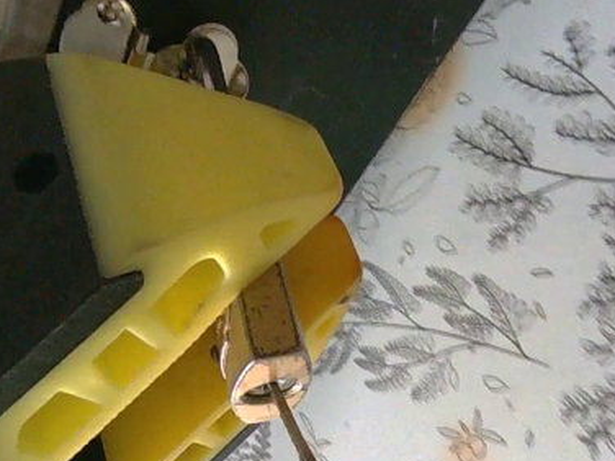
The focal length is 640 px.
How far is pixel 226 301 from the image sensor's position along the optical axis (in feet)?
0.294

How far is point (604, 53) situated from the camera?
13.2 centimetres

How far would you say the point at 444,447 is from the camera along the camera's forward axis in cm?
15.1

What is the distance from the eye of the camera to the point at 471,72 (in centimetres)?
16.1

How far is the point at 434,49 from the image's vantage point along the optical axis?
0.163 meters

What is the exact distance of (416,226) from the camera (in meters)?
0.169

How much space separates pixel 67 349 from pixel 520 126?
11.3 centimetres

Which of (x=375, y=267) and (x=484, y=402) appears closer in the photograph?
(x=484, y=402)

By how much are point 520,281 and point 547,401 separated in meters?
0.027

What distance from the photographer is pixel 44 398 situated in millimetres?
75

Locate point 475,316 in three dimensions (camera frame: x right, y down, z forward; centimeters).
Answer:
(4.0, 2.0, 14.9)

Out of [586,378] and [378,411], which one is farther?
[378,411]

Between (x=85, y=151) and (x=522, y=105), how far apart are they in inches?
4.10

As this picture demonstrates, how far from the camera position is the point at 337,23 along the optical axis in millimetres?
143

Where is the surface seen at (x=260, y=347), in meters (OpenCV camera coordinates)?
(-0.006, 0.016, 0.089)

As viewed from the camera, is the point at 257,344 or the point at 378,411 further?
the point at 378,411

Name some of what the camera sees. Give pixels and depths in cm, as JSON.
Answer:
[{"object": "padlock", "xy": [259, 355], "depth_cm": 8.8}]

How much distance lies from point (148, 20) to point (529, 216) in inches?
3.47
